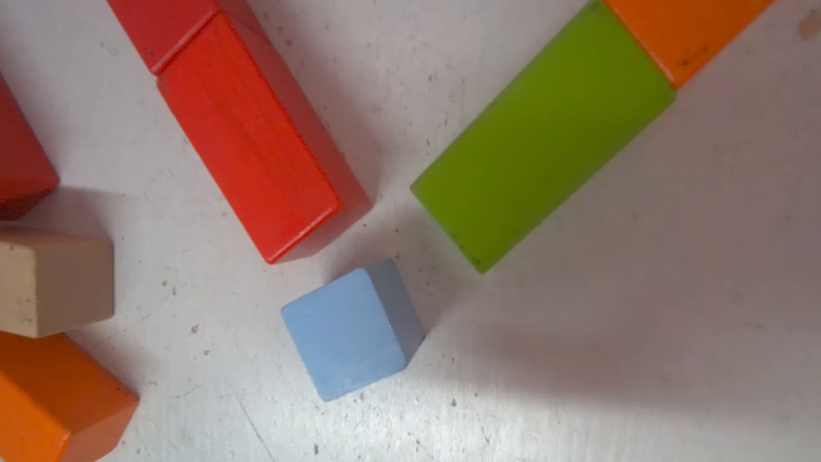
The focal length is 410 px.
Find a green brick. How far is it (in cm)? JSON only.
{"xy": [592, 91], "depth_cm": 10.3}
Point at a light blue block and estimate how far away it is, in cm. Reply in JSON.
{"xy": [355, 326], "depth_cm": 12.0}
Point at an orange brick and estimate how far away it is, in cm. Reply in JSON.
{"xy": [27, 392], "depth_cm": 14.5}
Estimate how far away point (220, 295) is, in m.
0.157
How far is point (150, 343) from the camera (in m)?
0.165
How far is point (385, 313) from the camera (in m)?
0.118
